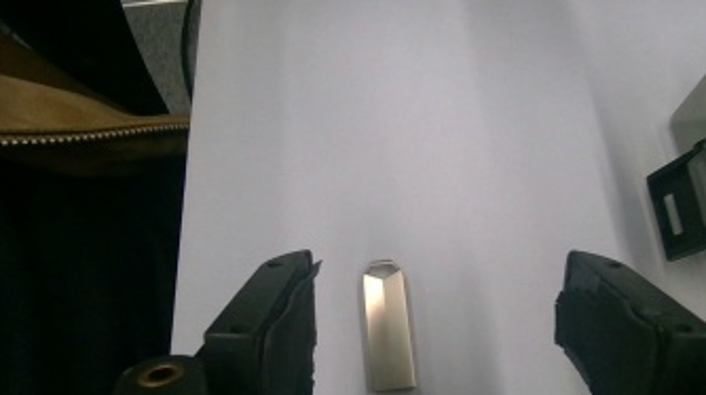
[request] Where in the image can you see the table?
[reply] (459, 127)
